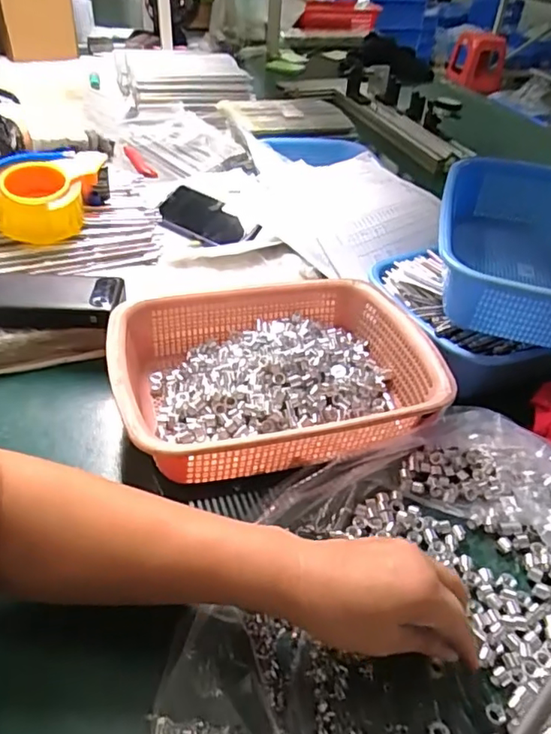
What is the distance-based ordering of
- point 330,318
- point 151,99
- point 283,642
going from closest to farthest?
point 283,642
point 330,318
point 151,99

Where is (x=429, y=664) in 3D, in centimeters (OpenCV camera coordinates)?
(10.5, 20.3, 37.3)

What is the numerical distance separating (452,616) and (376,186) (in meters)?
0.64

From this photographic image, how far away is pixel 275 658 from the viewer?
36.8 cm

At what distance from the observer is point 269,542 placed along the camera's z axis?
342 millimetres

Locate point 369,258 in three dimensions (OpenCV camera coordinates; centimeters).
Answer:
(12.4, -14.2, 72.8)

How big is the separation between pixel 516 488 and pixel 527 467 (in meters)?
0.02

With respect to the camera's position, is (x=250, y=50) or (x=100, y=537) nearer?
(x=100, y=537)

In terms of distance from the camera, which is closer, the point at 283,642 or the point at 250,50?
the point at 283,642

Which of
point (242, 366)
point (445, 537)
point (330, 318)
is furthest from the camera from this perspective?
point (330, 318)

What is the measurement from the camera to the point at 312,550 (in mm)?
347

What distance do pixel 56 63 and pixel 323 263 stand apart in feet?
3.58

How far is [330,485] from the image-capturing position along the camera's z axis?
46.2 centimetres

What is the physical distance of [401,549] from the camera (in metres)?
0.34

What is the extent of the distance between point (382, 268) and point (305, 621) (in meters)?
0.43

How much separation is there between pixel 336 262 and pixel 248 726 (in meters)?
0.54

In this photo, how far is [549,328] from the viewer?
0.51 meters

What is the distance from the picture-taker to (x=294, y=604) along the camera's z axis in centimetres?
32.7

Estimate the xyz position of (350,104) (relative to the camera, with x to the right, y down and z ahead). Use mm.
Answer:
(172, -598, 1272)

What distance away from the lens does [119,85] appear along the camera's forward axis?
128.5 centimetres

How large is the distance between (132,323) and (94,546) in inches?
10.40

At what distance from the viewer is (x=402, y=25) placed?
7.901 ft

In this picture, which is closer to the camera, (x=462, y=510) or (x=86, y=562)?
(x=86, y=562)
